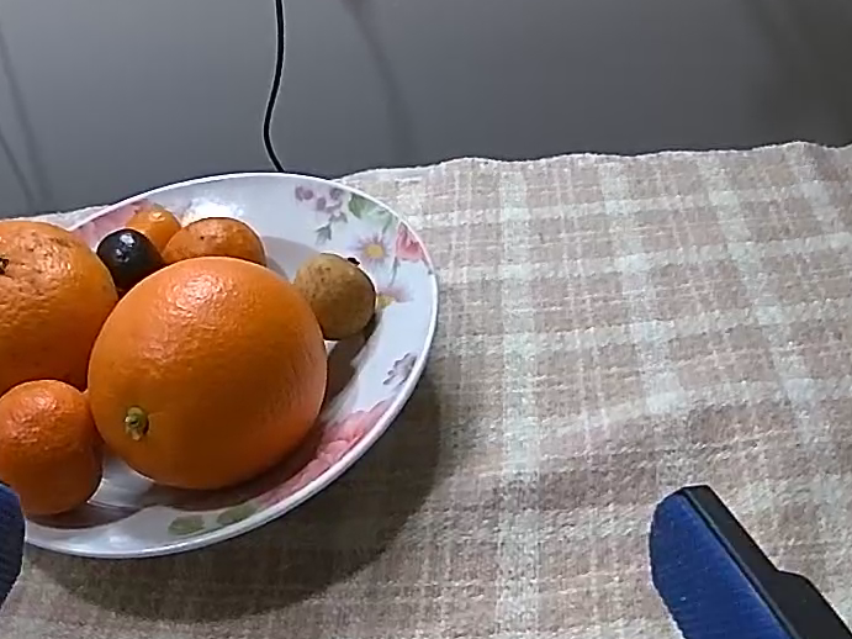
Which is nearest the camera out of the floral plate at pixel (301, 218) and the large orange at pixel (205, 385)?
The large orange.
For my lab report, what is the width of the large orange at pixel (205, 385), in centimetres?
~7 cm.
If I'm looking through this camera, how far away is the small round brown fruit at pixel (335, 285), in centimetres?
~25 cm.
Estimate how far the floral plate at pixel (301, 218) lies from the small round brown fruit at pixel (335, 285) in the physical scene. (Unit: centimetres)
~6 cm.
